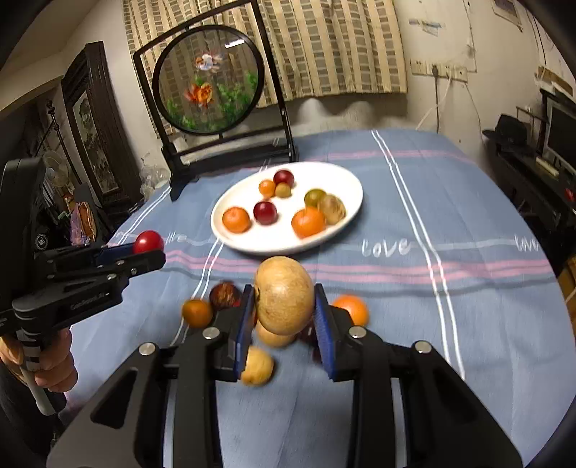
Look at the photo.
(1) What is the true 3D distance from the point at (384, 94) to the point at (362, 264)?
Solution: 1.008 meters
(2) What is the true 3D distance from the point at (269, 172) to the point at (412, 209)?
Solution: 0.291 meters
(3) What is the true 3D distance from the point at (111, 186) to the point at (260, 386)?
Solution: 1.869 meters
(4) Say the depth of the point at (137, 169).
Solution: 1.371 meters
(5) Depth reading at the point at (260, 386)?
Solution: 0.175 meters
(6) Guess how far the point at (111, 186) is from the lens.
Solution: 1.332 meters
